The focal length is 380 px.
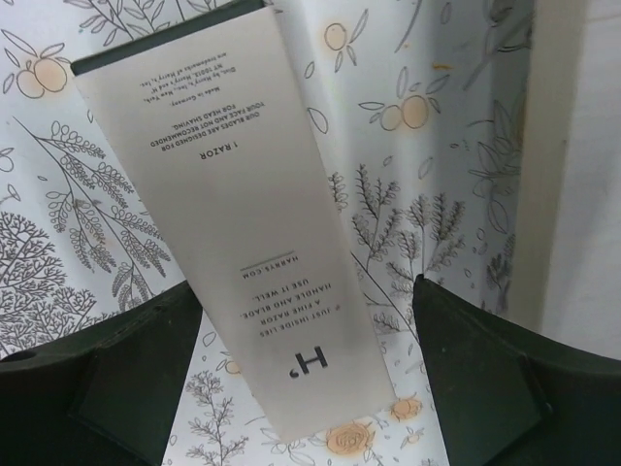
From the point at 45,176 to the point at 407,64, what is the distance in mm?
140

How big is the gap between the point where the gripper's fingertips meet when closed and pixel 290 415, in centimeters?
5.4

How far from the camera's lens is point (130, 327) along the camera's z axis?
0.305 feet

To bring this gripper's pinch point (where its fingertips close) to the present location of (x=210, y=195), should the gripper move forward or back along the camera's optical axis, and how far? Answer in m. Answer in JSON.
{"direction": "back", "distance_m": 0.032}

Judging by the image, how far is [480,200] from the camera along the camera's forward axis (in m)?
0.174

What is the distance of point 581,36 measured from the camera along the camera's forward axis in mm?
85

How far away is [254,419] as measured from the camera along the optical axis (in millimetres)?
209

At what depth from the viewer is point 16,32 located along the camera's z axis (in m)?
0.118

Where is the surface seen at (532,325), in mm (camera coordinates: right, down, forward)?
(73, 29, 124)

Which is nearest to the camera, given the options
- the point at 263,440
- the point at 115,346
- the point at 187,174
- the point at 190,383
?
the point at 115,346

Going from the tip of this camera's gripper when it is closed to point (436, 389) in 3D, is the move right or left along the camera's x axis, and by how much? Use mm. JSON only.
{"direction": "right", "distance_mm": 42}

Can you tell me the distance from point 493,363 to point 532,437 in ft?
0.054

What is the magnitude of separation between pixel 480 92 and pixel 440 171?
0.113 ft

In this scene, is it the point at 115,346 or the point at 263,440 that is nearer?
the point at 115,346

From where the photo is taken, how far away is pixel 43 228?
0.477ft

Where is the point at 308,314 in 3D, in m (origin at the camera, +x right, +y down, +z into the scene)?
(-0.001, 0.028, 0.138)

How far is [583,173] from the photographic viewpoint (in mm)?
99

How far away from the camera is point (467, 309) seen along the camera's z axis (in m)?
0.108

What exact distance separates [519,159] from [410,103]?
2.35 inches

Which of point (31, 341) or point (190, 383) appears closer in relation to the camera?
point (31, 341)

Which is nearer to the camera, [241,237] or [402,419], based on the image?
[241,237]

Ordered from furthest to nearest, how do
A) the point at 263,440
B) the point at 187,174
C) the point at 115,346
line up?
the point at 263,440 → the point at 187,174 → the point at 115,346

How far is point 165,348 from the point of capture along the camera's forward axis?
0.361 ft

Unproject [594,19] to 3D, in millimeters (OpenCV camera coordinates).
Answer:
(62, -48, 83)

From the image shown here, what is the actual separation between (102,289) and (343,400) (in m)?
0.111

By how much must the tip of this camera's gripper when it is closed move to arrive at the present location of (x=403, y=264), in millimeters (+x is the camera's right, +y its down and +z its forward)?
(45, -6, 32)

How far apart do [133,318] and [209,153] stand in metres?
0.051
